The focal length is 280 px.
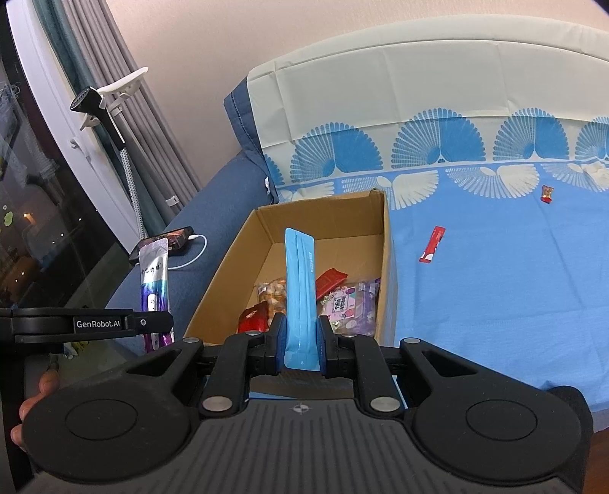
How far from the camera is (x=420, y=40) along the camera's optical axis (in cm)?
51.7

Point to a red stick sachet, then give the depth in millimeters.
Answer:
(432, 245), 524 millimeters

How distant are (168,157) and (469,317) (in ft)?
3.798

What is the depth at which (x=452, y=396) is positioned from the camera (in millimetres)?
55

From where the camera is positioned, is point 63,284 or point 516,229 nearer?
point 516,229

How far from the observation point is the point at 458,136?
626mm

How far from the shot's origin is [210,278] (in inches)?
21.45

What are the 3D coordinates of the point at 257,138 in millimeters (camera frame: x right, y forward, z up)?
(-132, 781, 339)

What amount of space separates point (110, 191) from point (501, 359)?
1.378 metres

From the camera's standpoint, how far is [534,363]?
0.278m

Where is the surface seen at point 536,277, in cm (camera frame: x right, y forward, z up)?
(40.7, 37.0, -4.1)

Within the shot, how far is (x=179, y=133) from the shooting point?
1.066 m

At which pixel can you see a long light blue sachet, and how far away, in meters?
[300,289], 0.142 meters

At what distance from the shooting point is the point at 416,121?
64.2cm

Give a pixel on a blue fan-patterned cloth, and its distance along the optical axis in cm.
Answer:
[495, 285], 40.1 cm

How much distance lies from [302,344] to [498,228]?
54.3 cm

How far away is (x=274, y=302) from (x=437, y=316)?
0.898 ft

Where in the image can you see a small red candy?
(546, 194)

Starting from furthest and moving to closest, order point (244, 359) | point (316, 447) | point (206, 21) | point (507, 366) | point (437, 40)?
point (206, 21) → point (437, 40) → point (507, 366) → point (244, 359) → point (316, 447)

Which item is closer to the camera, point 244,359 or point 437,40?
point 244,359

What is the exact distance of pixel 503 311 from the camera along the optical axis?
362 mm
